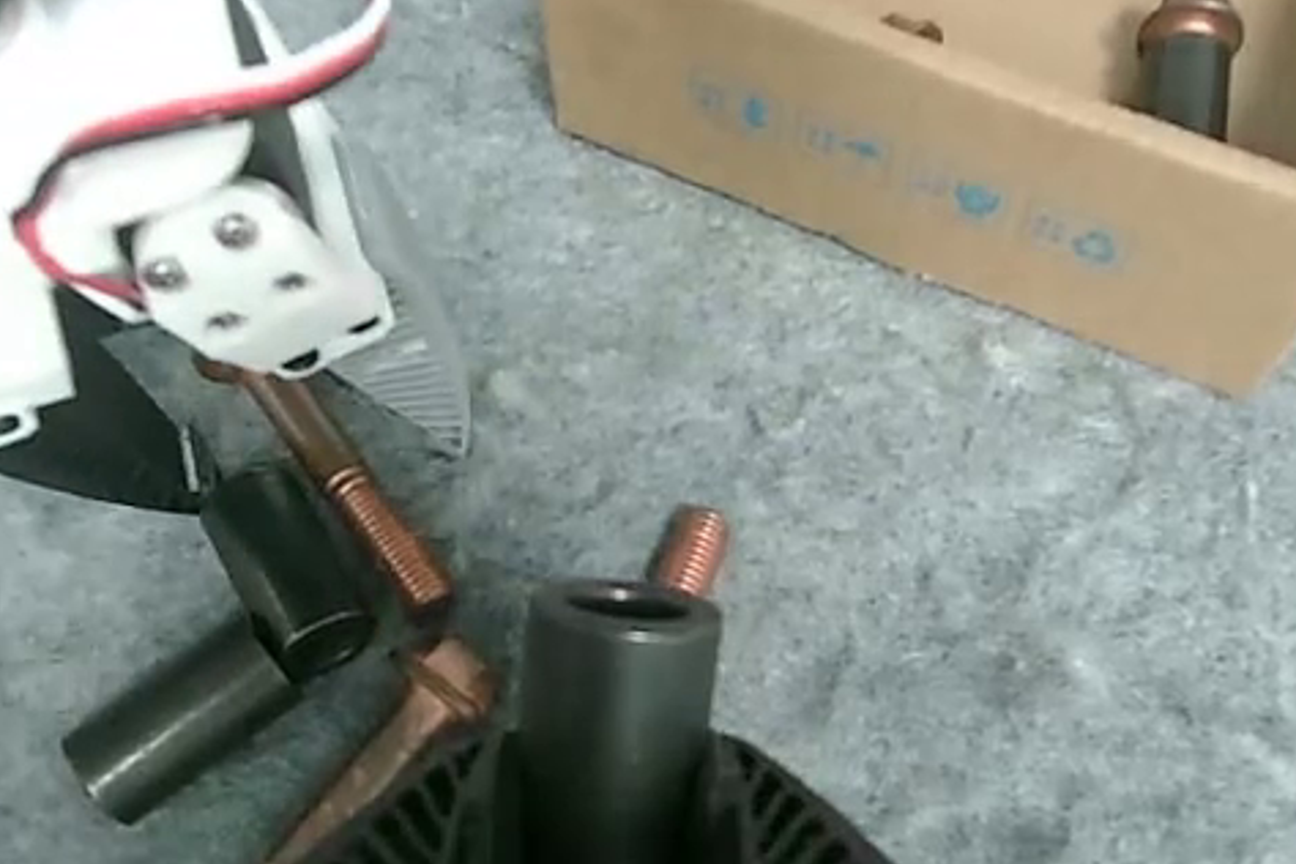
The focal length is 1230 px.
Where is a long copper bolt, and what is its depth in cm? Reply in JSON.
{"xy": [687, 561], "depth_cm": 21.1}
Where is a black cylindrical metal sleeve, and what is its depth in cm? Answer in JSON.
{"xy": [214, 693], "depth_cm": 19.5}
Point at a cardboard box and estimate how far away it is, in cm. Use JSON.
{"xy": [720, 45], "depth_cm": 21.9}
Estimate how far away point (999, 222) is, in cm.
22.2
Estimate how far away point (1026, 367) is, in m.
0.235
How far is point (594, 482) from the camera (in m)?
0.226
